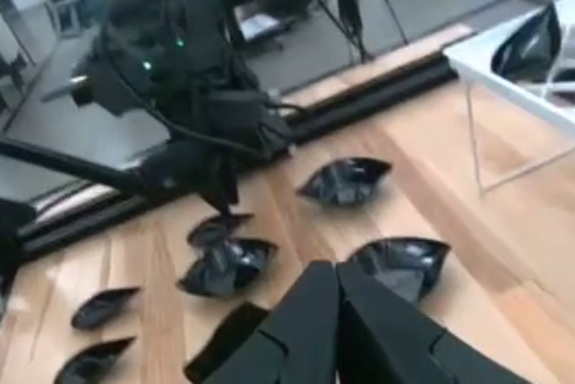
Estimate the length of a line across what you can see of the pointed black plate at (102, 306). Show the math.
Actual size ≈ 7.3 cm
Opposite edges: (75, 327), (128, 287)
Apparent size = √((128 − 75)² + (327 − 287)²) = 66 px
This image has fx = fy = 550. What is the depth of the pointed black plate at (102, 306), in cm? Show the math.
Distance from the camera = focal length × actual size ÷ apparent size = 550 × 7.3 ÷ 66 = 60.8 cm
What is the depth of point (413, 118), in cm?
75.5
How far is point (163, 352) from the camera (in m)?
0.55
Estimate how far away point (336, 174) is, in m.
0.68
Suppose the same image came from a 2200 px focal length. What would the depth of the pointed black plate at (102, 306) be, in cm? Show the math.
Distance from the camera = focal length × actual size ÷ apparent size = 2200 × 7.3 ÷ 66 = 243.3 cm
